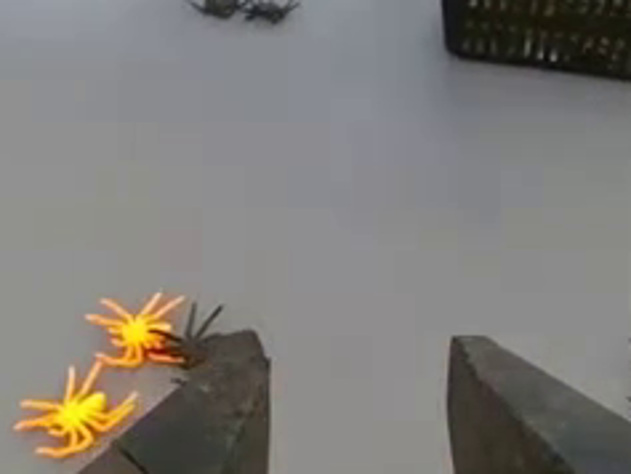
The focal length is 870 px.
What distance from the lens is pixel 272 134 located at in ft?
1.223

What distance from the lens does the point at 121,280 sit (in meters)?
0.298

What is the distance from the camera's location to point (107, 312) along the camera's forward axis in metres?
0.286

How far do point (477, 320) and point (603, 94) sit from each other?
171 millimetres

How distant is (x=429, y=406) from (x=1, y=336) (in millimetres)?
138

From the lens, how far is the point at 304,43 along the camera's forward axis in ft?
1.443

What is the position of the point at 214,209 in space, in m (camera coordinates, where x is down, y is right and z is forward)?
(-0.011, -0.040, 0.331)

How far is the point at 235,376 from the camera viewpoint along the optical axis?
89 mm

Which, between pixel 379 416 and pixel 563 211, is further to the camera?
pixel 563 211

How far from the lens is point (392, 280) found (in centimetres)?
30.5

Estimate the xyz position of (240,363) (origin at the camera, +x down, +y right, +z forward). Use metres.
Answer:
(0.014, -0.008, 0.093)

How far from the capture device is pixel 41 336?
275 millimetres

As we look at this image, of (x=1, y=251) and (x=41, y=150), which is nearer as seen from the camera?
(x=1, y=251)

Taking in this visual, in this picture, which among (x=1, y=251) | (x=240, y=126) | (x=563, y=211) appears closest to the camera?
(x=1, y=251)

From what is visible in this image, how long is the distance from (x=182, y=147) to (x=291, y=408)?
145mm

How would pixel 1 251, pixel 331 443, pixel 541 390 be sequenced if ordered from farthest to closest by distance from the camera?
pixel 1 251 > pixel 331 443 > pixel 541 390

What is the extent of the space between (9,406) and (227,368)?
185mm

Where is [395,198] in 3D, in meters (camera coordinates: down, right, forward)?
(-0.015, 0.030, 0.342)

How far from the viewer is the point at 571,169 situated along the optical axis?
36.2 centimetres

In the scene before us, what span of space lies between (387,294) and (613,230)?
9.5 cm

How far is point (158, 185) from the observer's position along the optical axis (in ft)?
1.121

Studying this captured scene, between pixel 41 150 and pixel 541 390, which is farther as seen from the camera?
pixel 41 150

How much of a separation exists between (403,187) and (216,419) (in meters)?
0.275
